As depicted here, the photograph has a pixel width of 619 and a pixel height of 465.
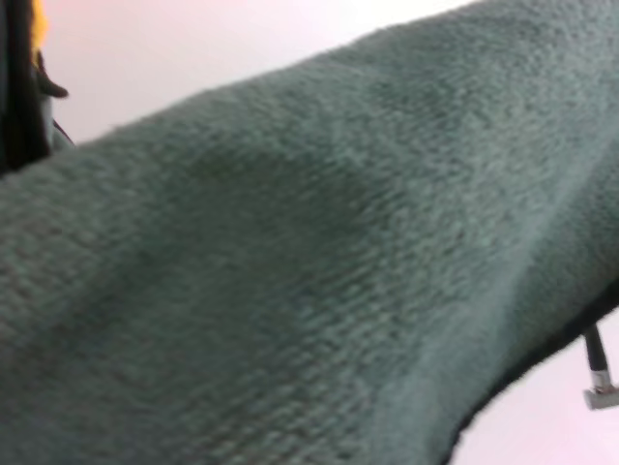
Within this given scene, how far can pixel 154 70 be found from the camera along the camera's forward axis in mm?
506

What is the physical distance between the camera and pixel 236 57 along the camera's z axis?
52.4 cm

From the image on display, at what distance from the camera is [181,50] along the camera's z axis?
0.509m

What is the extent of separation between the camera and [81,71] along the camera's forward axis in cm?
48.8

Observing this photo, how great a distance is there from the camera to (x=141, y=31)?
0.495 metres

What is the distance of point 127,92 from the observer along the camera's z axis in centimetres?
50.3

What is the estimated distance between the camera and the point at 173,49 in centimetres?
50.7

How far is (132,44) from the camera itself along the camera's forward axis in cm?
49.6
